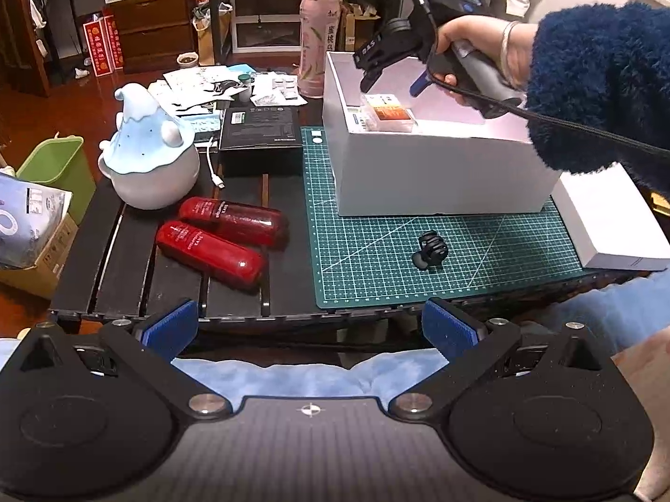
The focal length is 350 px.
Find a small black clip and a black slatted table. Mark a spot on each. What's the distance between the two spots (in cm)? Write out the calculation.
Small black clip: pixel (430, 255), depth ≈ 33.7 cm
Black slatted table: pixel (124, 248), depth ≈ 35.2 cm
Difference in the image plane ≈ 32.8 cm
Depth difference = 35.2 − 33.7 = 1.5 cm
Total distance = √(difference in the image plane² + depth difference²) = √(32.8² + 1.5²) = 32.8 cm
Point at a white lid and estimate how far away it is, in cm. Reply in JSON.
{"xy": [609, 220], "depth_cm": 41.3}
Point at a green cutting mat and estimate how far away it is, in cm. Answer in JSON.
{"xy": [383, 281], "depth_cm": 34.1}
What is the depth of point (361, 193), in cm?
36.9
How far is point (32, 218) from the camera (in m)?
0.65
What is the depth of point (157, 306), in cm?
30.9
